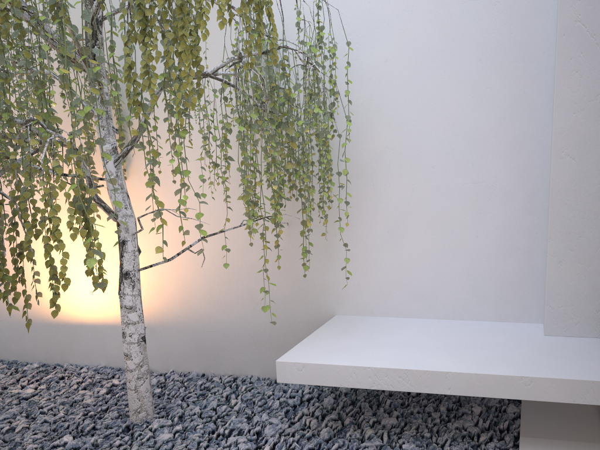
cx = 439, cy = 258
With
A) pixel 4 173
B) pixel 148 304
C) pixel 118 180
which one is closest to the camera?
pixel 4 173

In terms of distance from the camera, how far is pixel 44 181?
55.3 inches

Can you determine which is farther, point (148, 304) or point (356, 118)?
point (148, 304)

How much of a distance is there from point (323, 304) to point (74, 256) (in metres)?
1.67

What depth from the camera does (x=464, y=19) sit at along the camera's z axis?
2.41 metres

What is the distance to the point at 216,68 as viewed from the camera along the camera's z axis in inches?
79.3

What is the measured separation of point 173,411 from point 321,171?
1551mm

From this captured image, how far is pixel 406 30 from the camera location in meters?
2.47

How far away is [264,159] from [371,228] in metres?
0.65

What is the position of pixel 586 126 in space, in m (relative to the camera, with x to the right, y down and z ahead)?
(0.65, -0.60, 2.22)

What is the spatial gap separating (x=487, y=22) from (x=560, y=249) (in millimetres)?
1166

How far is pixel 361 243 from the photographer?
8.91 ft

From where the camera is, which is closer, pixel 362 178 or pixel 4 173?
pixel 4 173

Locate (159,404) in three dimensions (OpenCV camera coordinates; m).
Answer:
(-1.52, 0.80, 2.70)

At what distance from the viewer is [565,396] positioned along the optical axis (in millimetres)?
1949

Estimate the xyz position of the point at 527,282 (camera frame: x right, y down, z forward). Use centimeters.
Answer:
(47, 12, 259)

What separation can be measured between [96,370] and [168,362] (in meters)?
0.49

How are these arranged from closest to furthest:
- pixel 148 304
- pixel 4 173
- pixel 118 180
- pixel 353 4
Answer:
pixel 4 173 < pixel 118 180 < pixel 353 4 < pixel 148 304

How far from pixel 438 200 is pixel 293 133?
835mm

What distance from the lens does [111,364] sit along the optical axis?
3176 mm

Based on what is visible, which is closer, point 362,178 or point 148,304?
point 362,178

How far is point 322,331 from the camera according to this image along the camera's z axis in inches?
99.8

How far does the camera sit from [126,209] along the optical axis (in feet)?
7.66
